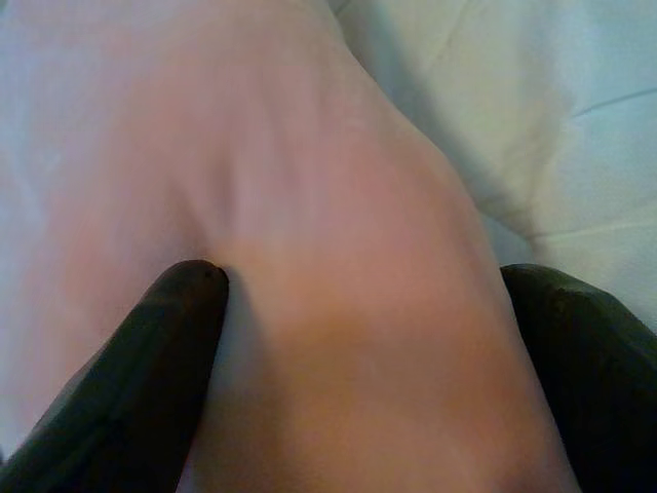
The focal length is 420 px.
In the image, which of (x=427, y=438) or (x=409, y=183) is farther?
(x=409, y=183)

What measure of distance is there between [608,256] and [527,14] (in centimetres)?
8.9

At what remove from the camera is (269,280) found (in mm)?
96

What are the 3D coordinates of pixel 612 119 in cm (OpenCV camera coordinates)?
(7.7, -3.3, 11.2)

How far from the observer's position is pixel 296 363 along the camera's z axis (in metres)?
0.086

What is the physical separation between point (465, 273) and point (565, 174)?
5.5cm

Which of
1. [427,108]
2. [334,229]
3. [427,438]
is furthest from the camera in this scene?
[427,108]

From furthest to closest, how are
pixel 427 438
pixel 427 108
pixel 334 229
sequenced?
pixel 427 108 > pixel 334 229 > pixel 427 438

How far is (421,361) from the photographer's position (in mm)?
79

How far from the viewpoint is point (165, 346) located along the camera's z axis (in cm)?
6.7

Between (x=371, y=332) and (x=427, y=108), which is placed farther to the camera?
(x=427, y=108)

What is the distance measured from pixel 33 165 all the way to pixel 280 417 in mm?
103

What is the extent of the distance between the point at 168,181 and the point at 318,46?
55mm

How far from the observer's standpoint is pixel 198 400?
0.278ft

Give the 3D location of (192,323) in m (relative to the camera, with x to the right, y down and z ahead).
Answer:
(-0.026, 0.015, 0.079)

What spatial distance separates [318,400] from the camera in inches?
3.19

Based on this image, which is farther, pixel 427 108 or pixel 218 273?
pixel 427 108

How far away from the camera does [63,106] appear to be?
0.412 feet

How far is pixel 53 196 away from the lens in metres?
0.115

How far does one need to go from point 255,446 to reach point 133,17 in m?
0.122

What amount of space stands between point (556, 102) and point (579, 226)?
0.041 meters

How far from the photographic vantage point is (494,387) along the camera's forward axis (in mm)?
76

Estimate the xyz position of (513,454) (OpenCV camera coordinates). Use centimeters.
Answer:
(3.2, 3.6, 7.1)
